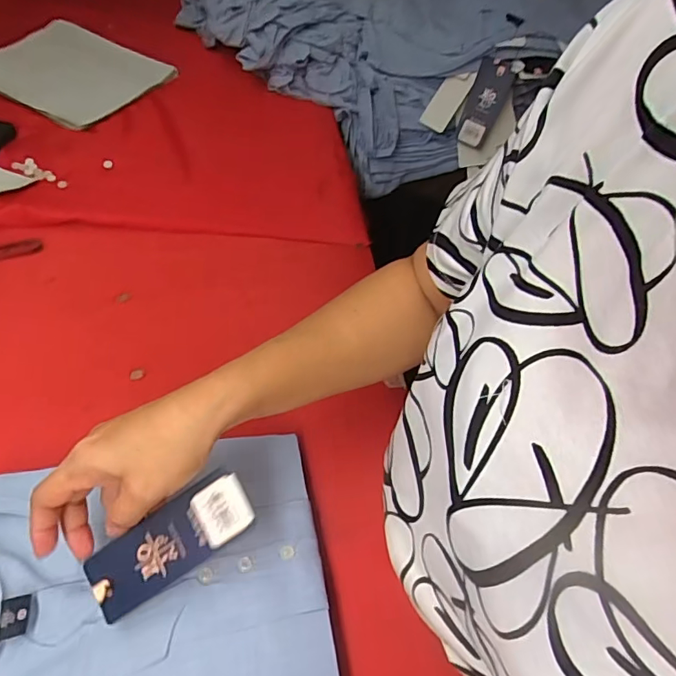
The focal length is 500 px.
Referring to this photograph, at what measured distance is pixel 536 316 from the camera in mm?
237

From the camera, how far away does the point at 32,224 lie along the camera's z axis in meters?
0.582

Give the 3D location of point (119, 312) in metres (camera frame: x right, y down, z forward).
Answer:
(-0.230, -0.027, 0.530)

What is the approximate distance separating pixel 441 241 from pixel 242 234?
0.330 meters

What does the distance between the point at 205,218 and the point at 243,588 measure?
41.7 cm

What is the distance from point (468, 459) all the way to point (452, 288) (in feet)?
0.409

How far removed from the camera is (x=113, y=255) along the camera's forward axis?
0.566 metres

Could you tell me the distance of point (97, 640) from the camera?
1.123 feet

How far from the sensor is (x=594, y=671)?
19.2 centimetres

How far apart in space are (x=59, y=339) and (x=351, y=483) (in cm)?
31.8

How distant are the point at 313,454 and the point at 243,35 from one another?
2.054 ft

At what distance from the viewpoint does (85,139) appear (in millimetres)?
681

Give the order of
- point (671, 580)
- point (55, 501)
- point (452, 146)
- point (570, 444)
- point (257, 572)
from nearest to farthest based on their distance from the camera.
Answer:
point (671, 580), point (570, 444), point (55, 501), point (257, 572), point (452, 146)

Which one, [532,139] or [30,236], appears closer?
[532,139]

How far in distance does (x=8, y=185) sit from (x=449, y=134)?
64.1 centimetres

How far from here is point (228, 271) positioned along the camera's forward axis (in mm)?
568

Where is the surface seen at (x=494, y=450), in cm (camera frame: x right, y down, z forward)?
(7.9, 5.7, 25.5)

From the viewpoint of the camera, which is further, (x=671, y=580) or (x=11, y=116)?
(x=11, y=116)

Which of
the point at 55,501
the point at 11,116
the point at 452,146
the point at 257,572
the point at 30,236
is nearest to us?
the point at 55,501

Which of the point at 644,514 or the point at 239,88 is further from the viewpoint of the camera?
the point at 239,88

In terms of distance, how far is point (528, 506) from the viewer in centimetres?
23.7

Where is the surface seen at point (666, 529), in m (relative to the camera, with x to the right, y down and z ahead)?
(0.122, 0.071, 0.187)

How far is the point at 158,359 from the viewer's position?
19.73 inches
